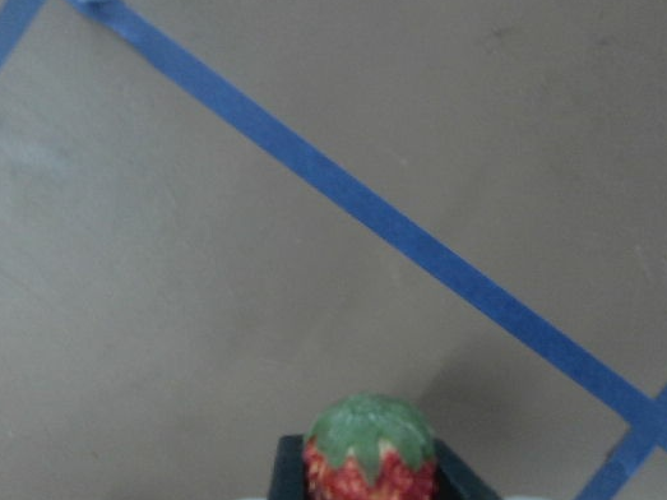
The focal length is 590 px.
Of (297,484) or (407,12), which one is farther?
(407,12)

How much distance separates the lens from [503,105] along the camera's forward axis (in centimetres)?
18.4

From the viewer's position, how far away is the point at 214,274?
187 millimetres

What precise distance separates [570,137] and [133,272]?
14.3 cm

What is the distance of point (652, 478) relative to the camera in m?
0.192

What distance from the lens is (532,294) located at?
188mm

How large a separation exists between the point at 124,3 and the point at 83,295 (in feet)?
0.300

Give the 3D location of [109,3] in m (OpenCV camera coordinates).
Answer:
(-0.069, -0.076, 0.181)

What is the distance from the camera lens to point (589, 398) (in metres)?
0.190

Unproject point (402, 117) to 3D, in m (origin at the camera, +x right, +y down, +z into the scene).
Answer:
(0.021, -0.041, 0.184)

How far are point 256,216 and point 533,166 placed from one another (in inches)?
3.43

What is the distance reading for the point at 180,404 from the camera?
0.623 ft

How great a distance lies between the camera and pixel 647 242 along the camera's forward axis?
187 millimetres

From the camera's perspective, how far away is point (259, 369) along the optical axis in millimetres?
189

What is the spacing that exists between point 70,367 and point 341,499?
4.33 inches

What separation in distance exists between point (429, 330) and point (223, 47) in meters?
0.109

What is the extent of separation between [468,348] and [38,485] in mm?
147

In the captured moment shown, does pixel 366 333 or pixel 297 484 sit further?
pixel 366 333

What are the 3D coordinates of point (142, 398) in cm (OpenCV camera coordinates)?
(-6.2, 4.8, 19.0)

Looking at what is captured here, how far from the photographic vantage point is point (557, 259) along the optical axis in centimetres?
18.7
